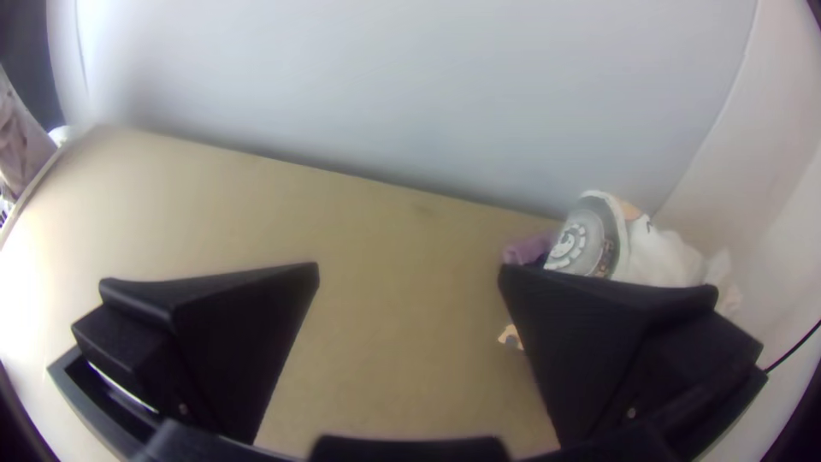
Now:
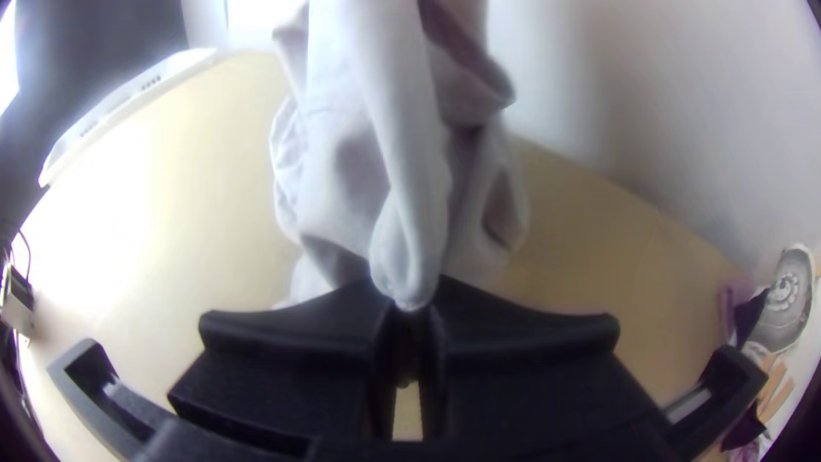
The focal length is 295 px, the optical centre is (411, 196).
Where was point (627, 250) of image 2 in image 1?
[360, 238]
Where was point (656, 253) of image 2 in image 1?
[401, 234]
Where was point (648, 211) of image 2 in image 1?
[402, 196]
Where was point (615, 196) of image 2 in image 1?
[361, 191]
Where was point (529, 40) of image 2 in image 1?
[283, 74]
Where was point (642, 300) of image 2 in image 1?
[373, 280]
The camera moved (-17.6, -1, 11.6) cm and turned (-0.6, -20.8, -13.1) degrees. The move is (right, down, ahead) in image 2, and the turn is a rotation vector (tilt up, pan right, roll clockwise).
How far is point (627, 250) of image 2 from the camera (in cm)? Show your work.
Match in image 1: (360, 238)
Lens distortion: too large to triangulate
Depth ≈ 25.4 cm
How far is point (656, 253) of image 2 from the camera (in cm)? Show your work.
Match in image 1: (401, 234)
Lens distortion: too large to triangulate
Depth ≈ 25.2 cm
